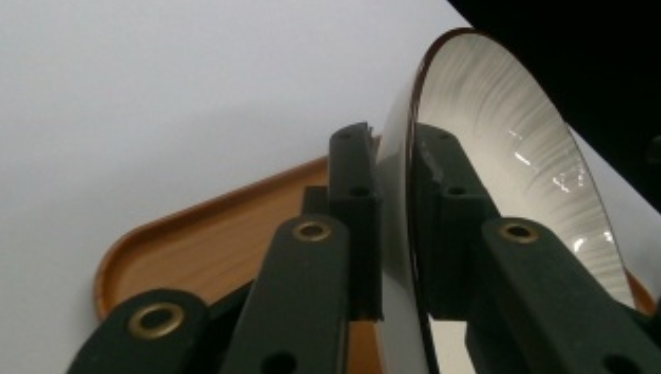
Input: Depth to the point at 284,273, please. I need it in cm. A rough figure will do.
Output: Roughly 7 cm
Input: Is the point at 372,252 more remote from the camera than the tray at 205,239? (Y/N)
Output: N
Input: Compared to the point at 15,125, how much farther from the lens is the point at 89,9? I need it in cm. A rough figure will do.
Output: Roughly 7 cm
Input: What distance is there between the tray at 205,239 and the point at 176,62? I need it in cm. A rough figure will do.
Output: Roughly 14 cm
